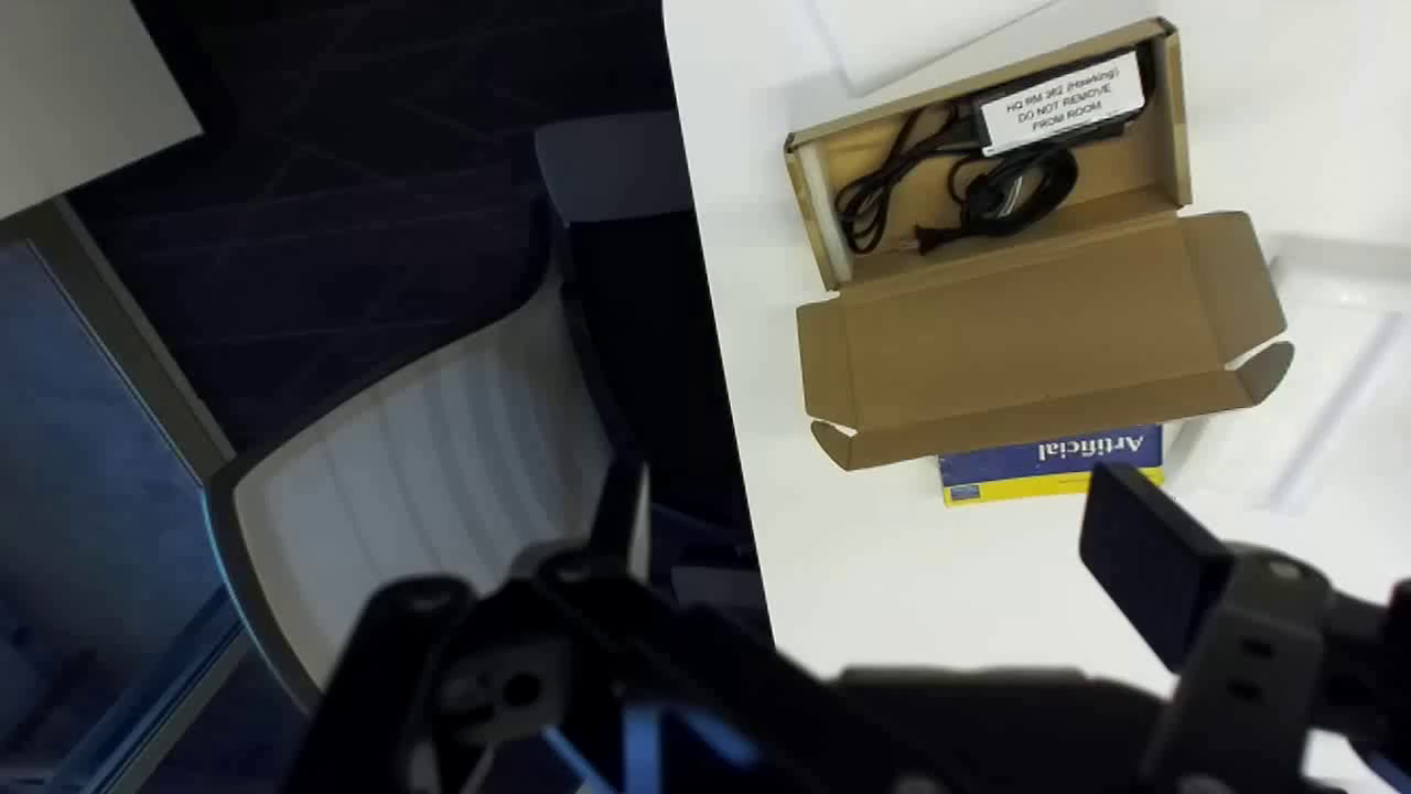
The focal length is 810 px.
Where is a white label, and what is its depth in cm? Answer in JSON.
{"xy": [1089, 95], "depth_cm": 54.1}
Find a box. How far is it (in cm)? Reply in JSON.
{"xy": [1080, 326], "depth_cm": 56.1}
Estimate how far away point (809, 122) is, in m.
0.614
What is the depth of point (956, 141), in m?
0.587
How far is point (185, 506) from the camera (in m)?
2.211
